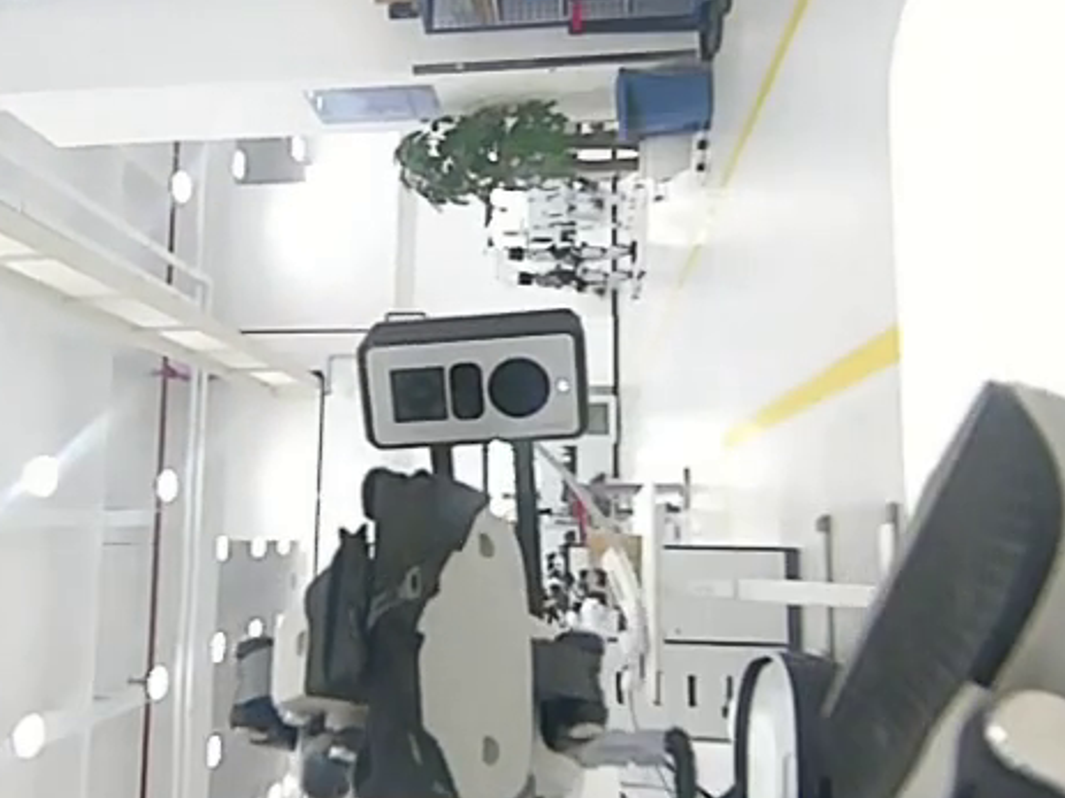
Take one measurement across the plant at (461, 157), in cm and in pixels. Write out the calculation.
Real span ≈ 105.9 cm
Endpoints: (400, 175), (571, 128)
Span in the image = √((571 - 400)² + (175 - 128)²) = 177 px
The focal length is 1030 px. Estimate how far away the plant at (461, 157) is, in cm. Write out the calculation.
Depth = focal length × real span / span in the image = 1030 × 105.9 / 177 = 616.3 cm
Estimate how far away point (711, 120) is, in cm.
541.1
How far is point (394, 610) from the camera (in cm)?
18.9
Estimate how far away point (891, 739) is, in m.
0.082
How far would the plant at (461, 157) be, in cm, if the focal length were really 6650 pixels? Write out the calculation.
Depth = focal length × real span / span in the image = 6650 × 105.9 / 177 = 3978.7 cm
